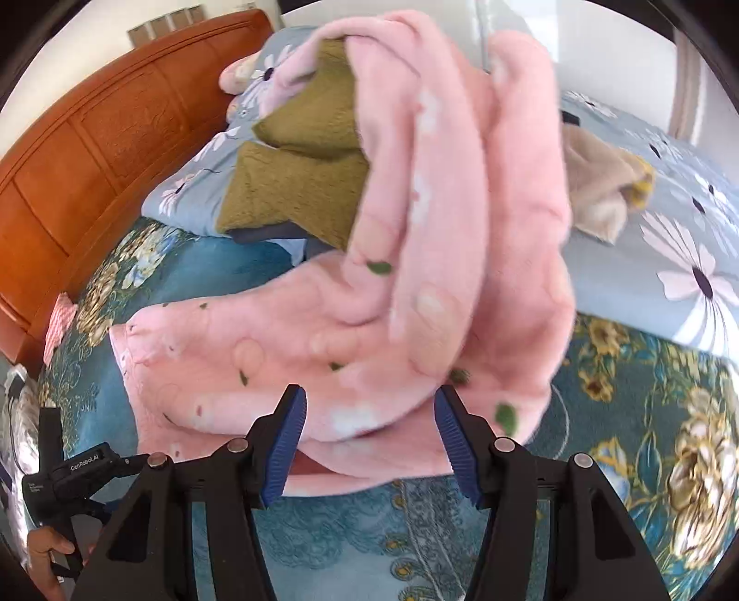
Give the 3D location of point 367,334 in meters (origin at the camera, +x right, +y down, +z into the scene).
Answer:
(0.000, 0.012, 0.216)

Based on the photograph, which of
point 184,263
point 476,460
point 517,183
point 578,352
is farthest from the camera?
point 184,263

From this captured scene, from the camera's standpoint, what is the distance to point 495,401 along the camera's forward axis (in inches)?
5.67

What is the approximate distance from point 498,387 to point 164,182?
2.835ft

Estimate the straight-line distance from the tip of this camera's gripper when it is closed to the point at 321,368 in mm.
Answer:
98

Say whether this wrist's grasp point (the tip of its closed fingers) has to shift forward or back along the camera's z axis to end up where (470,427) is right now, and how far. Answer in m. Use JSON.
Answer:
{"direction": "back", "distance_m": 0.045}

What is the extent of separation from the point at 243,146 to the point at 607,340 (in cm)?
45.5

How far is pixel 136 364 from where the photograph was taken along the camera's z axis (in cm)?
29.8

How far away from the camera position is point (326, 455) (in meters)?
0.171

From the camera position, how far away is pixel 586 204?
8.21 inches

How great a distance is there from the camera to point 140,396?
0.279 metres

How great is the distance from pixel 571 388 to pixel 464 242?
0.187 meters

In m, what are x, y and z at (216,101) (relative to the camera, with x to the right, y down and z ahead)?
(-0.621, -0.888, 0.781)

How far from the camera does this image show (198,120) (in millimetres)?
766

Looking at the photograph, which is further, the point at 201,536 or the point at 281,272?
the point at 281,272

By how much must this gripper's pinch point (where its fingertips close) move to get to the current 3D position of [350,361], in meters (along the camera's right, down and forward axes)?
(-0.015, -0.004, 0.086)

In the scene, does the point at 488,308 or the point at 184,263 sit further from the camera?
the point at 184,263

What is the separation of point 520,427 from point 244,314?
0.248 metres

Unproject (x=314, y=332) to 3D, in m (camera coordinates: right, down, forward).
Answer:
(-0.044, 0.011, 0.232)

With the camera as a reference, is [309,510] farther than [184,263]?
No

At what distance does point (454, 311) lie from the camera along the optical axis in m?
0.145

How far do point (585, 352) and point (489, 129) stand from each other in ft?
0.734

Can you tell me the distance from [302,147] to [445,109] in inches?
6.34

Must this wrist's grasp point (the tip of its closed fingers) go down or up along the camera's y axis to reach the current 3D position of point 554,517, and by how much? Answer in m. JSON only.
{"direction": "down", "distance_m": 0.020}

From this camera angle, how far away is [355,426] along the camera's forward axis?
6.44 inches

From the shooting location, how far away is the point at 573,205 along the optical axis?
21.1 cm

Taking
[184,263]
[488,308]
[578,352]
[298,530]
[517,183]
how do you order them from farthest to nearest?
[184,263]
[578,352]
[298,530]
[488,308]
[517,183]
